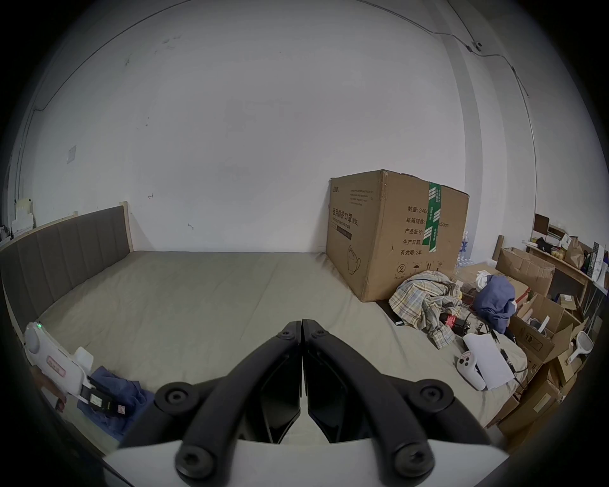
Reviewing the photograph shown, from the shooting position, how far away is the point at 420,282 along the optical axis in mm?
574

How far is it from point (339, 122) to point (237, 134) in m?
0.659

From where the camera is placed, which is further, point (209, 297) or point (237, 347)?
point (209, 297)

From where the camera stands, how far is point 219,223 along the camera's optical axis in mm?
1083

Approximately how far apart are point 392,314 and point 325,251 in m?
0.718

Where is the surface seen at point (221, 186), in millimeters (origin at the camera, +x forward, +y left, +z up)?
(1022, 522, 360)

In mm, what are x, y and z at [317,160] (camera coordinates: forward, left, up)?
(1064, -81, 532)

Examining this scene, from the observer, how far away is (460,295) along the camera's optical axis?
55.1 cm

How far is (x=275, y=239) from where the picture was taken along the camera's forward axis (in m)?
1.172

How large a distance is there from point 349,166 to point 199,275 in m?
1.093

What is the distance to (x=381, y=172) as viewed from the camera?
1.770 feet

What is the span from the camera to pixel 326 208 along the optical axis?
3.822 ft

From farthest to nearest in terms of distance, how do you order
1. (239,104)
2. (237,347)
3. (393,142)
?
(393,142), (239,104), (237,347)

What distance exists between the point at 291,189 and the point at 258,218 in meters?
0.274

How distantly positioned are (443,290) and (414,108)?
1.392 metres

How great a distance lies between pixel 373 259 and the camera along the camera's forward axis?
61.9 centimetres

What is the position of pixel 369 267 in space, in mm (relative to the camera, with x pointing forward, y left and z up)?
(633, -239, -86)

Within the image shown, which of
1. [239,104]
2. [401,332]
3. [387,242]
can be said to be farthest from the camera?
[239,104]

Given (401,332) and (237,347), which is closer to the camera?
(237,347)

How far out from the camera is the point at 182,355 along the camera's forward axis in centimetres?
33.8

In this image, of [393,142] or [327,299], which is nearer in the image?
[327,299]

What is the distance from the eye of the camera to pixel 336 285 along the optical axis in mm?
787

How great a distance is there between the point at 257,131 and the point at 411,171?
1.137 meters
